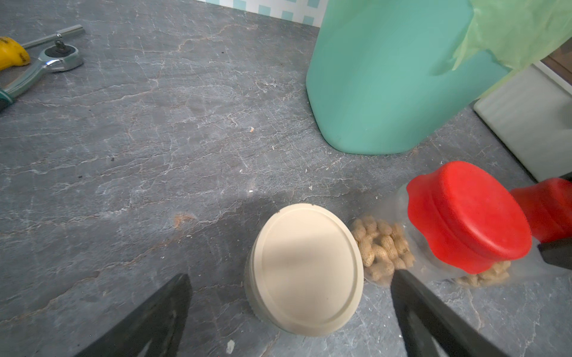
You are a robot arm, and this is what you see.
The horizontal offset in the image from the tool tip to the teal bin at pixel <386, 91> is 10cm right.
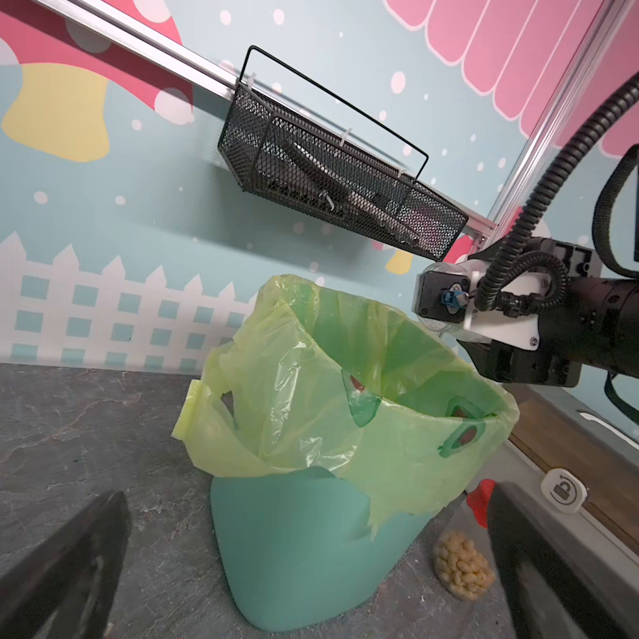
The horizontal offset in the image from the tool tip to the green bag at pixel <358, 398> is 3cm right.
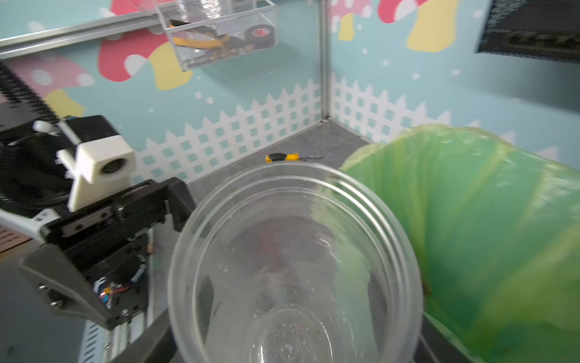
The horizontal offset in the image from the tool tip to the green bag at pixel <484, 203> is 24cm right.
